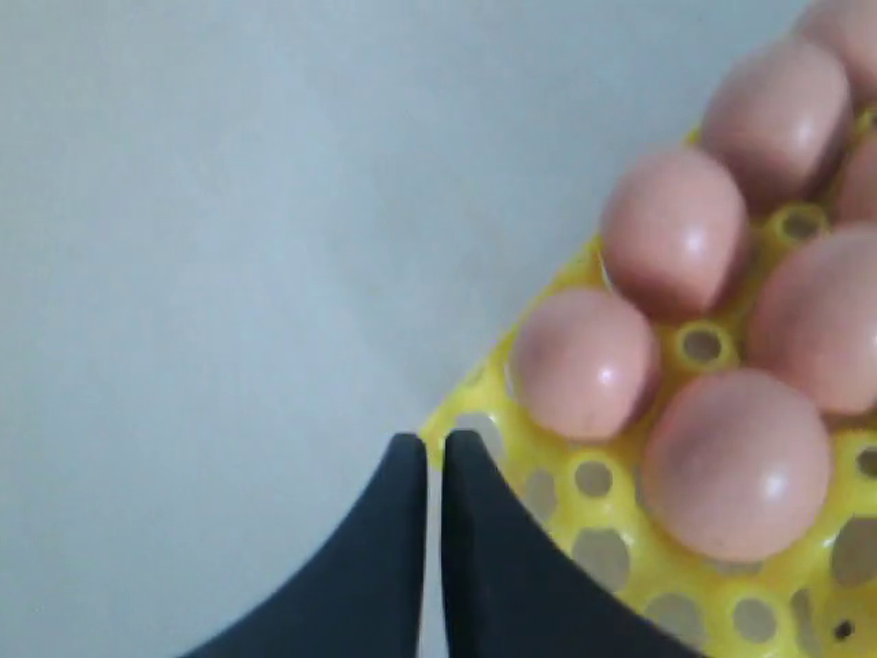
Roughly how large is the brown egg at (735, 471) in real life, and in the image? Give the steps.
True span ≈ 4.4 cm
Edge pixels: (692, 550), (784, 385)
Apparent span = √((784 − 692)² + (550 − 385)²) = 189 px
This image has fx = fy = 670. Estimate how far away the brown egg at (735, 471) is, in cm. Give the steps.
Distance from the camera = focal length × true span ÷ apparent span = 670 × 4.4 ÷ 189 = 15.6 cm
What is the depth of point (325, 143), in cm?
33.1
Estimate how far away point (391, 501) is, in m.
0.091
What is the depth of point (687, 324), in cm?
19.1
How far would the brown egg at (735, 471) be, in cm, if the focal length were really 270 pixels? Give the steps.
Distance from the camera = focal length × true span ÷ apparent span = 270 × 4.4 ÷ 189 = 6.3 cm
